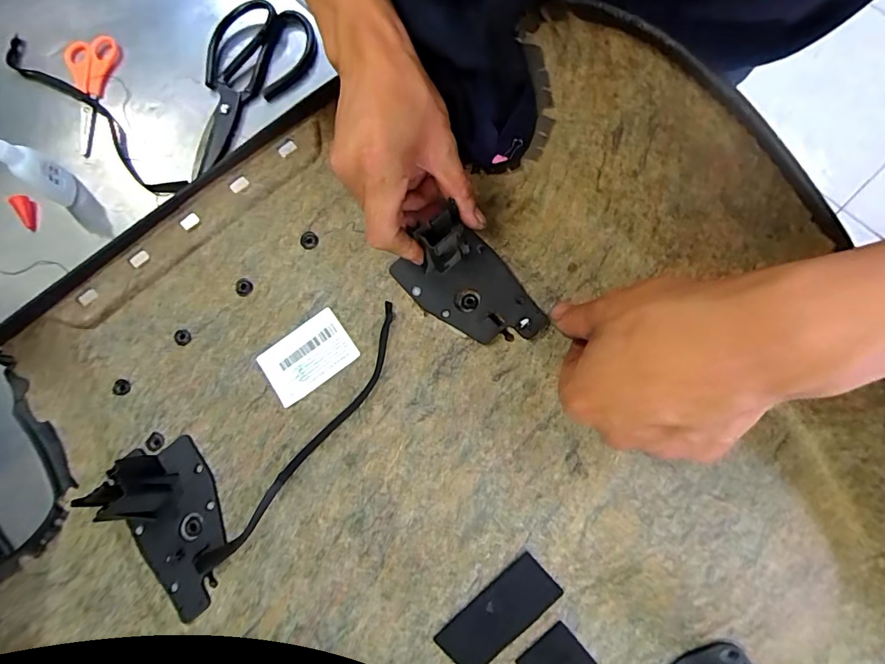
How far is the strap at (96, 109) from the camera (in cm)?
46.0
